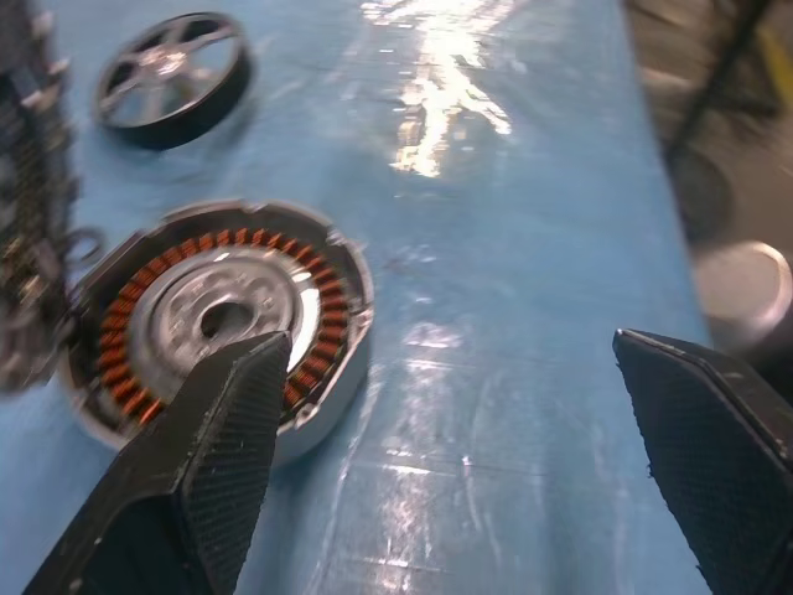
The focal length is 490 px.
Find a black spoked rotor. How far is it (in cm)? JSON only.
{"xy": [164, 92], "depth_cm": 24.3}
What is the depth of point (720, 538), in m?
0.069
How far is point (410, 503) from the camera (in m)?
0.151
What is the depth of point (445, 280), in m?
0.201
